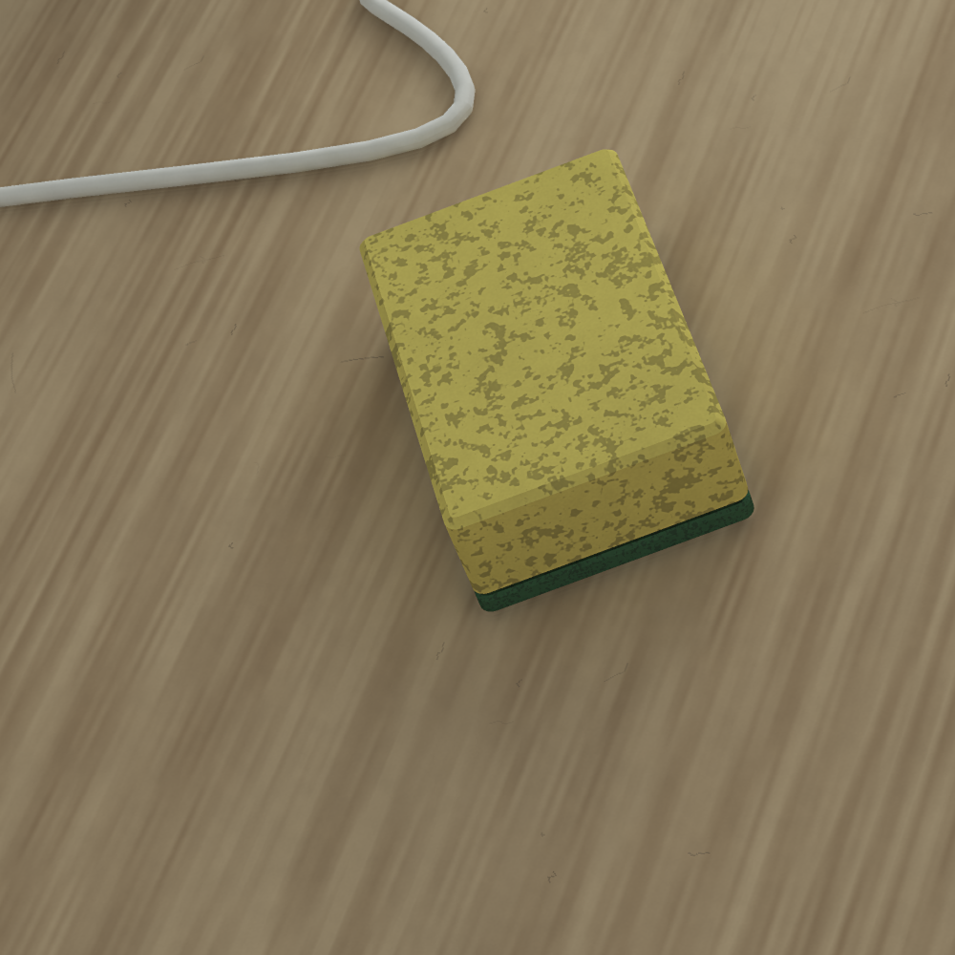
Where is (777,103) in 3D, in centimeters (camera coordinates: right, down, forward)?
(8.1, -10.1, 89.7)

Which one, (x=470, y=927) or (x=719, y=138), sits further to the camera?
(x=719, y=138)

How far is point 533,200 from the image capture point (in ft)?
2.777

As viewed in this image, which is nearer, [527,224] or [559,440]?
[559,440]

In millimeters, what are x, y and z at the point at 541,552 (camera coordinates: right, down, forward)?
(15, 18, 793)

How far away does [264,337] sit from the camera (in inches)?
35.10

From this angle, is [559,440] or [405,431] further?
[405,431]

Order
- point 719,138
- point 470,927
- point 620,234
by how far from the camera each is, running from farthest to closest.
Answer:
point 719,138 > point 620,234 > point 470,927

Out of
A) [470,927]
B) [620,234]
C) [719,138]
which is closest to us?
[470,927]

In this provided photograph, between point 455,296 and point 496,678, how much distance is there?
102 mm

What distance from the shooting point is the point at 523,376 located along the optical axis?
2.644 feet

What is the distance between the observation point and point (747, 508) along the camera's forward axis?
79.9 cm

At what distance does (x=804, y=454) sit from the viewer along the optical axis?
0.811 meters

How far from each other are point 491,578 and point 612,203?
0.349 feet

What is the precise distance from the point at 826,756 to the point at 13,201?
327 millimetres

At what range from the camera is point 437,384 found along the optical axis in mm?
812

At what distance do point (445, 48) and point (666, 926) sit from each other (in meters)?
0.309

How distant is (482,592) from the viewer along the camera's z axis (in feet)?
2.621

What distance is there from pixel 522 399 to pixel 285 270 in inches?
5.09

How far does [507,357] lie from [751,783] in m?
0.128

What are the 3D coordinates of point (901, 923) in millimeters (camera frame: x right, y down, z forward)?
(91, 96, 715)

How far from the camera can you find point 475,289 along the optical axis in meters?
0.831

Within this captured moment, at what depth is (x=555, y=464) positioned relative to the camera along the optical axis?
2.571 ft
